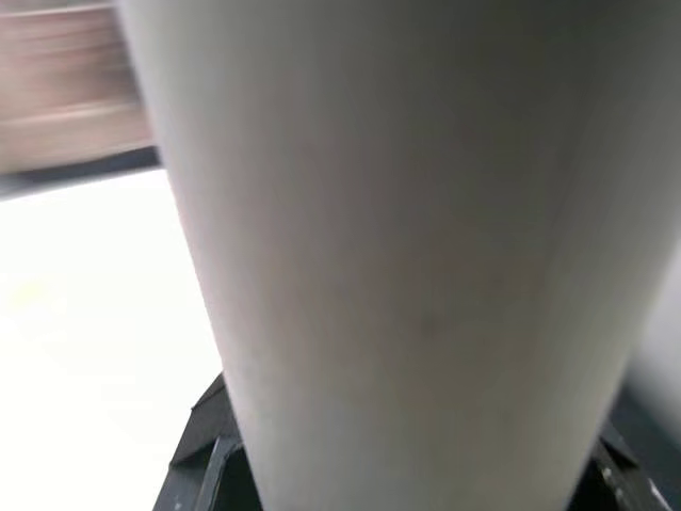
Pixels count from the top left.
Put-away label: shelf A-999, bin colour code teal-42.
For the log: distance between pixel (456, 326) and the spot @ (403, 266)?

about 9 millimeters

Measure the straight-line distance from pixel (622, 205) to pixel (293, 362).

about 39 millimeters

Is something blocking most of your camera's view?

Yes, a large pale object.

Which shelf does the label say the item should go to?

The label says it should go to shelf A-999.

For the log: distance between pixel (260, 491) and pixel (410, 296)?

about 43 millimeters

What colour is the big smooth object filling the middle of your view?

It is grey.

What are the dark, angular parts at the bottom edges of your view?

Probably your gripper's fingers.

